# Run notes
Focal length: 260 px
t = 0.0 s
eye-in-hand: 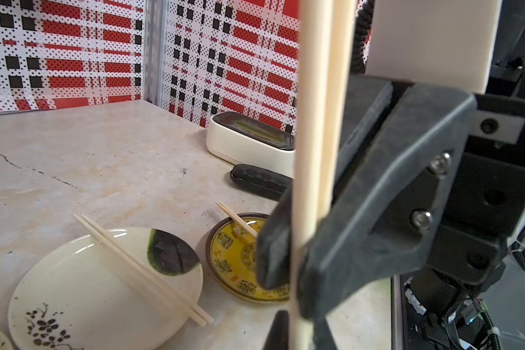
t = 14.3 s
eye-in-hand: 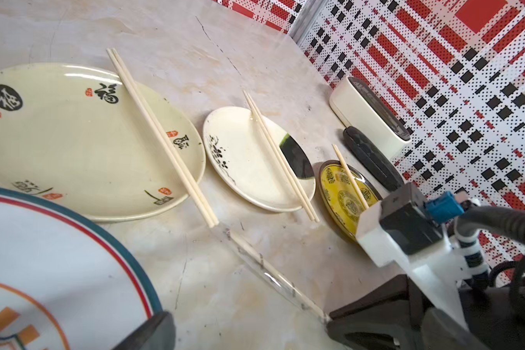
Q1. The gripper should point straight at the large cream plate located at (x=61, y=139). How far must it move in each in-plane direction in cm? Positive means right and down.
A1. [-17.3, -2.3]

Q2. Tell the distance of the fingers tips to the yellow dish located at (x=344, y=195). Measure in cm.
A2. 30.9

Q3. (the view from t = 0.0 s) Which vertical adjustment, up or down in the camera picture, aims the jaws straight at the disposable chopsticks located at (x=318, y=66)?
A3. up

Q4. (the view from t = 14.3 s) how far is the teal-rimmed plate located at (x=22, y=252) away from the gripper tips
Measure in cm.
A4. 15.3

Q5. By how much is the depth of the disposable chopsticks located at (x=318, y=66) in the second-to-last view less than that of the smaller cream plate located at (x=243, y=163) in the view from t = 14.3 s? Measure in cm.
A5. 25.6

